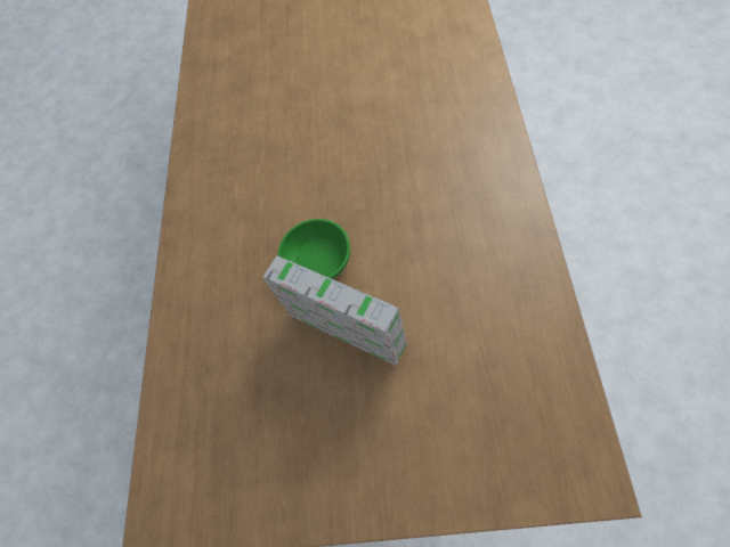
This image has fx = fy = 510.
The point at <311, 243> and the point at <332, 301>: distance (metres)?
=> 0.223 m
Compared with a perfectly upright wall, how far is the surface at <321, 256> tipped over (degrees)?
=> 90 deg
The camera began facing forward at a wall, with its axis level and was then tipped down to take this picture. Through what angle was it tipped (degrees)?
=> 62 deg
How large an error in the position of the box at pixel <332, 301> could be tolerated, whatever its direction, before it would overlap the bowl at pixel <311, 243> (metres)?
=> 0.011 m
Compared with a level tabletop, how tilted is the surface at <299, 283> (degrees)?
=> 0 deg
